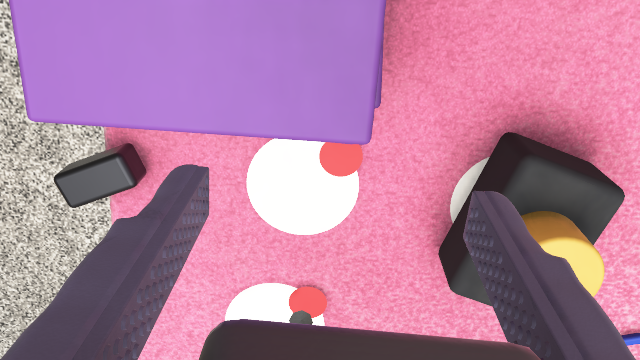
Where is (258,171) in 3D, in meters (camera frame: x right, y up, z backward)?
(-0.049, 0.007, -0.424)

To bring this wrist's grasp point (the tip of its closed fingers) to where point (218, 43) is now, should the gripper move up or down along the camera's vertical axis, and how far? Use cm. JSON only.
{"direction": "up", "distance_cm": 7.3}

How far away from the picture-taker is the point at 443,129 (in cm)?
40.8

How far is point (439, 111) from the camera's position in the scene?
0.402 m

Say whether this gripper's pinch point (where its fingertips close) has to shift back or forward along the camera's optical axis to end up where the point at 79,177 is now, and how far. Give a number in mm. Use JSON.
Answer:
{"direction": "forward", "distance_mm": 231}

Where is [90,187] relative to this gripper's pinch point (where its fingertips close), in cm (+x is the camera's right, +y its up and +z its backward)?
(-17.8, 0.1, -23.4)

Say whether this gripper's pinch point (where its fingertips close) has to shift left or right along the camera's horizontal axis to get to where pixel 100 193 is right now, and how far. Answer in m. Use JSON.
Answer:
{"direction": "left", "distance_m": 0.171}

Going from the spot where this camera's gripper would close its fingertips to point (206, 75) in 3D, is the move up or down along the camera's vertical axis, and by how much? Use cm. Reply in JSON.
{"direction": "up", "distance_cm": 5.9}

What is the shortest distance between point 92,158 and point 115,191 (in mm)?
32

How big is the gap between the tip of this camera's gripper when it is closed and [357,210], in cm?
27.1

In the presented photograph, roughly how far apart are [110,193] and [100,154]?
0.104 feet

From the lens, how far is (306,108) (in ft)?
0.887

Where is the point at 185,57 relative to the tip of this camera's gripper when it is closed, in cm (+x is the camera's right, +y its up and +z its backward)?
(-7.2, 6.7, -9.3)

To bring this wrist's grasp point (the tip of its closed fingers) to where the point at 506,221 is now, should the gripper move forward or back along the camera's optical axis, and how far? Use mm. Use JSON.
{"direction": "back", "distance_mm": 23}

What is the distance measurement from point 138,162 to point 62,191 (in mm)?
59

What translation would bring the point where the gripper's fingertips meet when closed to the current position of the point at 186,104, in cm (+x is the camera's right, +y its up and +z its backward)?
(-7.4, 4.5, -10.3)

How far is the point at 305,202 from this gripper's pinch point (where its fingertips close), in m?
0.266

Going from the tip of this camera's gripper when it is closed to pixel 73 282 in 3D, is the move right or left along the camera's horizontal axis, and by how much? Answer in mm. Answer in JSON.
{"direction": "left", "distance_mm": 54}

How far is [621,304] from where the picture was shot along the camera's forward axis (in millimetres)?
467

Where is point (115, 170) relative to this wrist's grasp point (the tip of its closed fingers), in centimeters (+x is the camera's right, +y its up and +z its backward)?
(-15.7, 1.4, -22.8)
